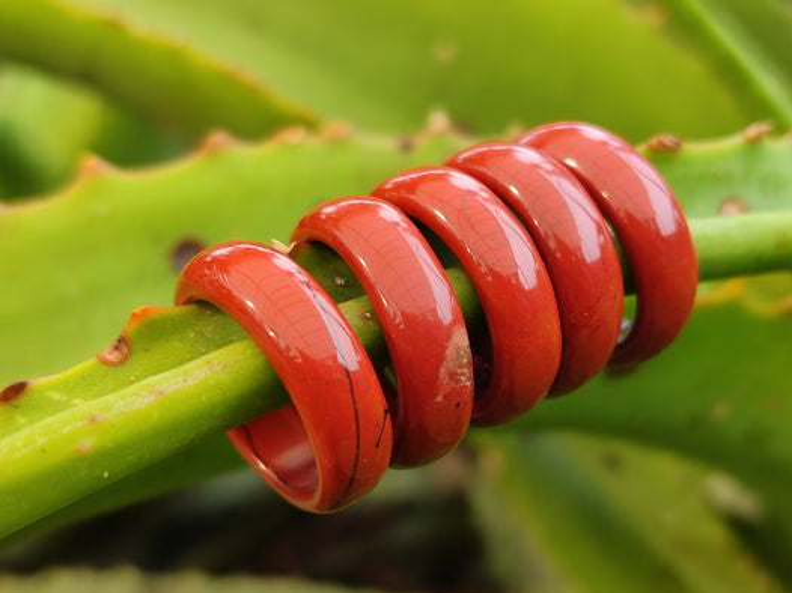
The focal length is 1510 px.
* **the stack of red rings camera distance (cm):** 12
* **the glossy red ring seen at 309,371 camera distance (cm):** 12
* **the glossy red ring seen at 309,371 distance from the stack of red rings seen at 420,316 (cm):** 1
* **depth reading for pixel 0,307 (cm):** 16
* **Euclidean pixel 11,343–pixel 624,225 (cm):** 7
